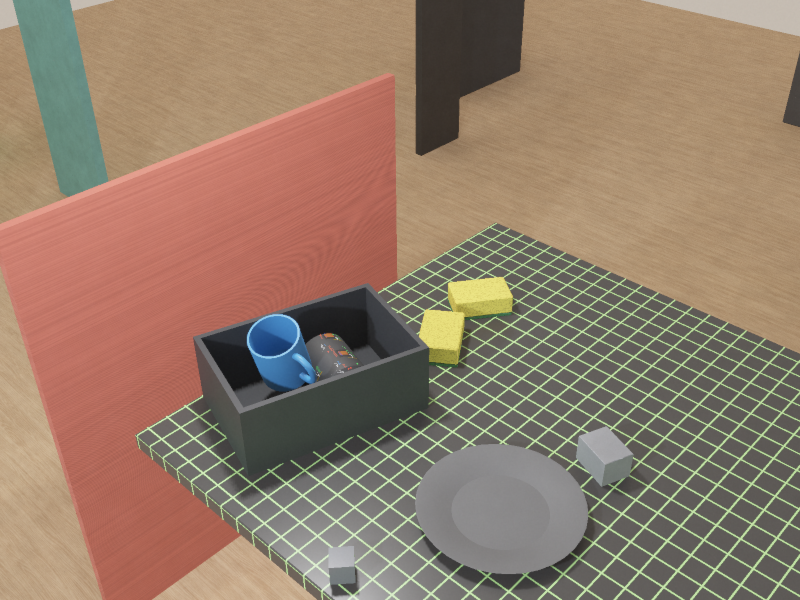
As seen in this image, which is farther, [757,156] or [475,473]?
[757,156]

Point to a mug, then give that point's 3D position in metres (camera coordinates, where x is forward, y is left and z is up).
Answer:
[278, 341], at (1.414, 0.188, -0.064)

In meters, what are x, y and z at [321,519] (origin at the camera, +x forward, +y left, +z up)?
(1.246, 0.107, -0.300)

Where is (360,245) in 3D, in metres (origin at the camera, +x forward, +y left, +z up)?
(2.087, 0.090, 0.125)

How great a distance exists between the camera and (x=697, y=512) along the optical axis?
4.102 ft

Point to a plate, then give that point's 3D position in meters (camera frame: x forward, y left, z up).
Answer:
[501,509], at (1.253, -0.139, -0.287)

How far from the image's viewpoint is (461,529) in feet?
4.017

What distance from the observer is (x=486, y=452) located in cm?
132.8

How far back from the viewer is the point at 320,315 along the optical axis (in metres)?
1.480

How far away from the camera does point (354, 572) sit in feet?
3.764

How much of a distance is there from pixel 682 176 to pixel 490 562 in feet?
9.356

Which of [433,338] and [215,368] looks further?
[433,338]

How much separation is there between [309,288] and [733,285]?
5.467ft

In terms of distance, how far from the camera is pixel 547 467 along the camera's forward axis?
4.273 feet

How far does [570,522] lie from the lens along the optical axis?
1221 mm

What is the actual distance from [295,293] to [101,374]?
0.470 m

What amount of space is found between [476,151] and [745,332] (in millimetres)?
2431

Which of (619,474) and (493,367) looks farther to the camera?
(493,367)

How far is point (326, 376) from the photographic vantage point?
138.1 centimetres
